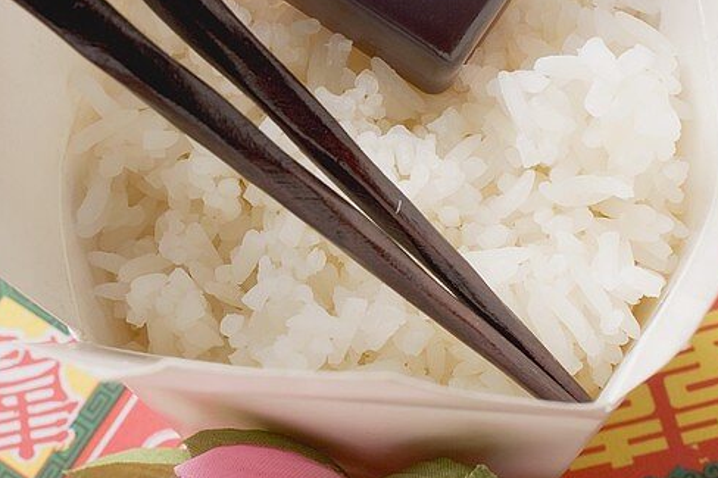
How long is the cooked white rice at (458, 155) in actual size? Estimated 10.4 cm.
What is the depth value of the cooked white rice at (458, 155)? 36.6 cm or so.
